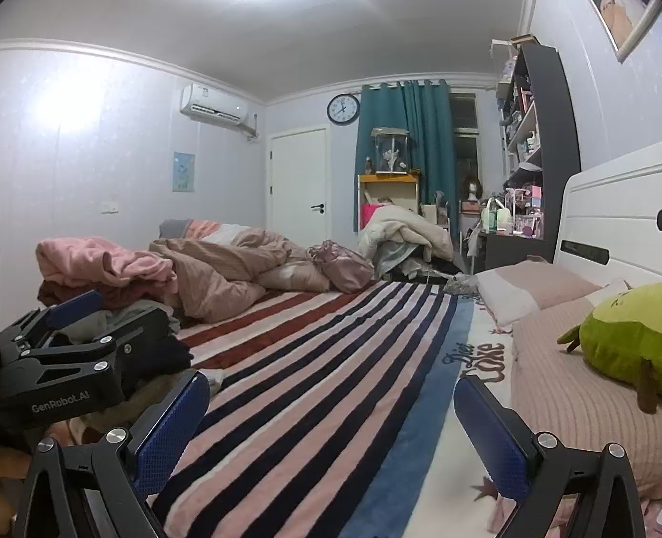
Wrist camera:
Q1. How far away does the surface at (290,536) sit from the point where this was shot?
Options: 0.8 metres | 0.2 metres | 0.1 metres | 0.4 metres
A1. 0.2 metres

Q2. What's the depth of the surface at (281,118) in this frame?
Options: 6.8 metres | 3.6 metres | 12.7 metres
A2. 3.6 metres

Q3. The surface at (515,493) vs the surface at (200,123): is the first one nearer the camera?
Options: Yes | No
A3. Yes

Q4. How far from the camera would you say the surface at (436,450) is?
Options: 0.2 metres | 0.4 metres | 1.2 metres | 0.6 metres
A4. 0.4 metres

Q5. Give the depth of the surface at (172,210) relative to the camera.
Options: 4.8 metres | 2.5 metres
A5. 2.5 metres

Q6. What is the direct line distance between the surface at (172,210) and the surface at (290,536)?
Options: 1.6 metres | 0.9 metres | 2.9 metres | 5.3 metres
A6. 2.9 metres

